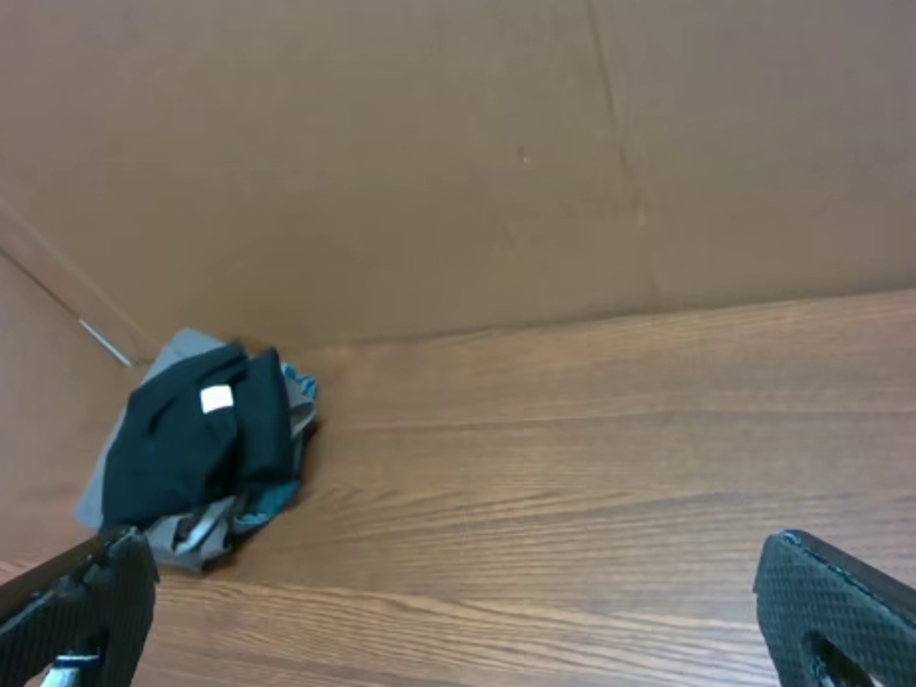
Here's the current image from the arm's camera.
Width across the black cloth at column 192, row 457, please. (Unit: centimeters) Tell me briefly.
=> About 21.9 centimetres.
